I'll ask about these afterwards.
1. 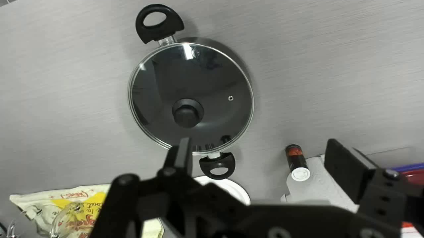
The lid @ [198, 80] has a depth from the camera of 45 centimetres.
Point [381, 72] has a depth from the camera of 51 centimetres.
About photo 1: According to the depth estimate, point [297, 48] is 51 centimetres from the camera.
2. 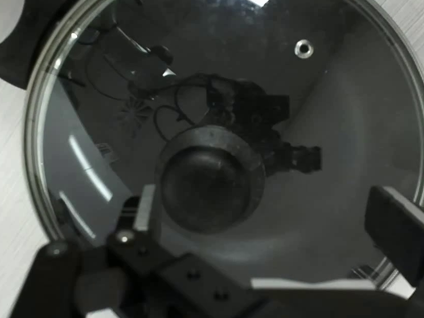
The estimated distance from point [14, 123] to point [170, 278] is 33 centimetres.
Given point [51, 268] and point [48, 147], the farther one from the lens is point [48, 147].
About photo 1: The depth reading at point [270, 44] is 51 centimetres.
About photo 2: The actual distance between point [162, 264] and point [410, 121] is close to 19 centimetres.
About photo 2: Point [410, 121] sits 23 centimetres from the camera.
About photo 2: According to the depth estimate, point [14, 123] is 36 centimetres from the camera.
